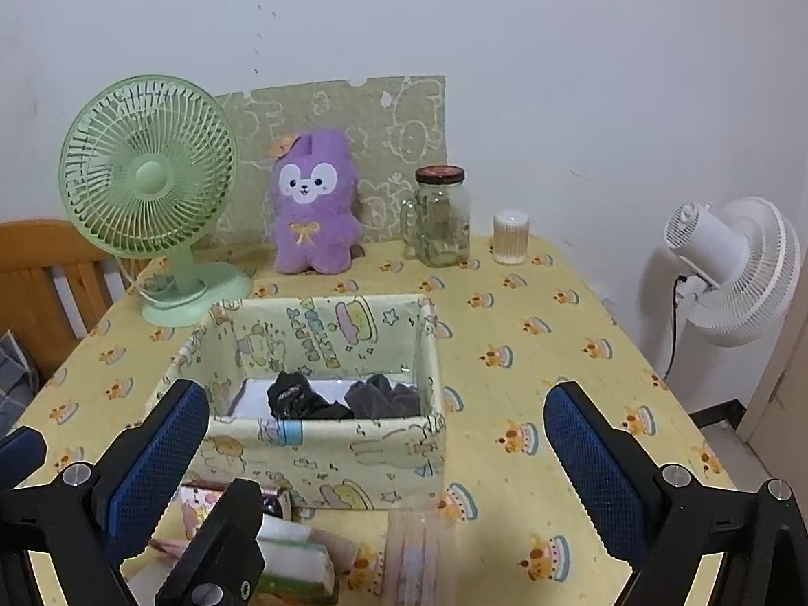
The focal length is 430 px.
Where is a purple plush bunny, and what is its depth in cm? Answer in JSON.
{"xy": [315, 231], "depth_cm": 61.2}
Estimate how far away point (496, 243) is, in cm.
64.3
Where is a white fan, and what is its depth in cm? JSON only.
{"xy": [716, 246], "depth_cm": 54.1}
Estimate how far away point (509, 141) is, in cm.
67.0
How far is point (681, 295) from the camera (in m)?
0.617
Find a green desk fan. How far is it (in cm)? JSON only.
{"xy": [147, 168], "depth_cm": 39.6}
